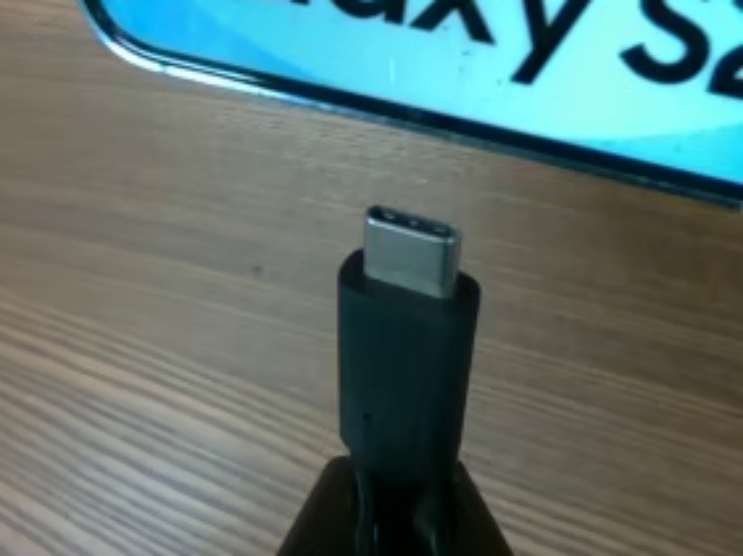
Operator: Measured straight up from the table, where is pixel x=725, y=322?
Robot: Its height is 0.0 centimeters.
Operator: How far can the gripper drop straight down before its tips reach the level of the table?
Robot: I'd estimate 18.6 centimeters.
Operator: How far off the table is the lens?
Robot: It's 27.1 centimeters up.
